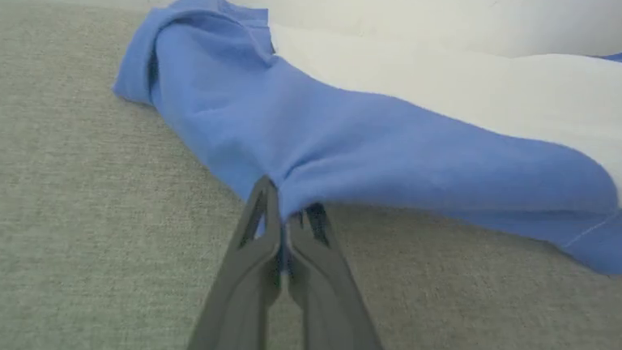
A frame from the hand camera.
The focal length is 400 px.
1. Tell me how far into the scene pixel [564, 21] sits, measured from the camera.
That's 0.440 m.
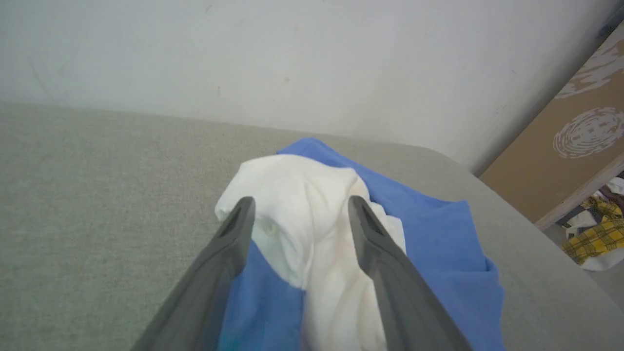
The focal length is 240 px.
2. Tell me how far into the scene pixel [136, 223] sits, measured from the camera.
That's 0.161 m.
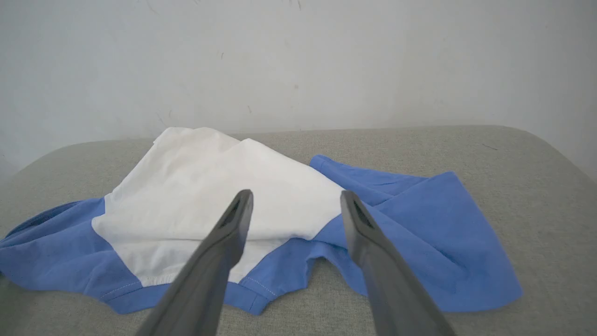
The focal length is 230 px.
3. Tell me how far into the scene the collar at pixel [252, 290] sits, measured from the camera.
That's 0.203 m.
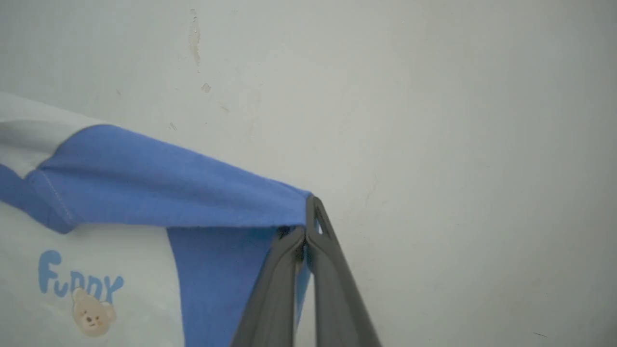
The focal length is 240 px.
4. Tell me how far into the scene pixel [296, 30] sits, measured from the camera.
That's 0.428 m.
